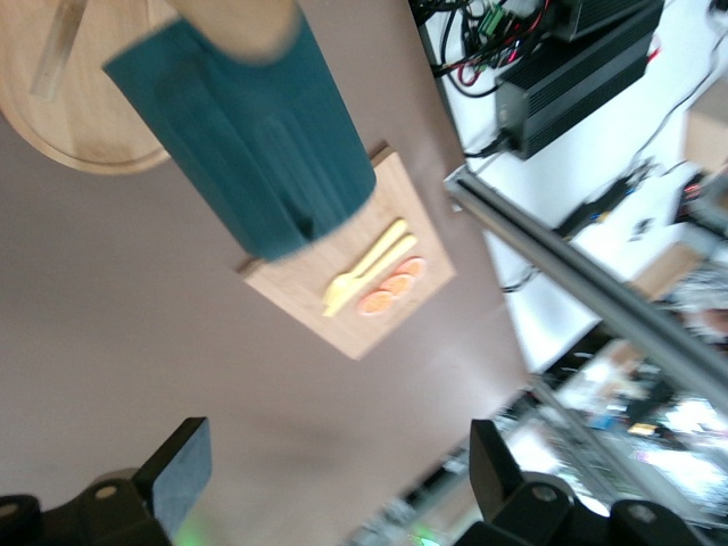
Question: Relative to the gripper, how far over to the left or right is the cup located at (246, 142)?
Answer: 32 millimeters left.

